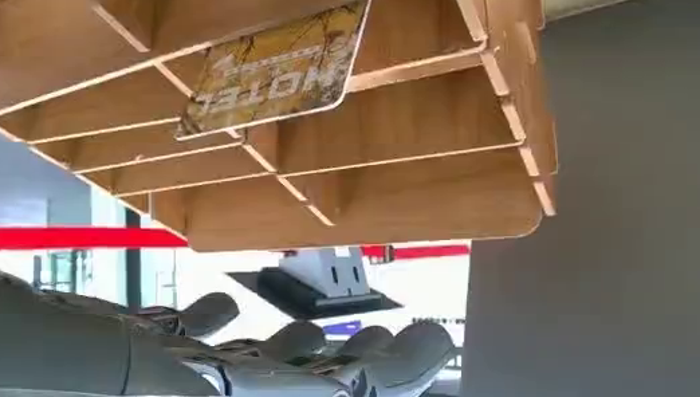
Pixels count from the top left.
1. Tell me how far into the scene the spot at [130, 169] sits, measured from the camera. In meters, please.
0.284
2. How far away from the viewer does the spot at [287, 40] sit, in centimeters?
16.0
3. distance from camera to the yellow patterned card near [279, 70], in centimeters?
15.4
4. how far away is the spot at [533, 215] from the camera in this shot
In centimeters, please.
24.8
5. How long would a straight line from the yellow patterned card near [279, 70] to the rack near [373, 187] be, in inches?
5.3
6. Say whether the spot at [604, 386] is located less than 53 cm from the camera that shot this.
yes
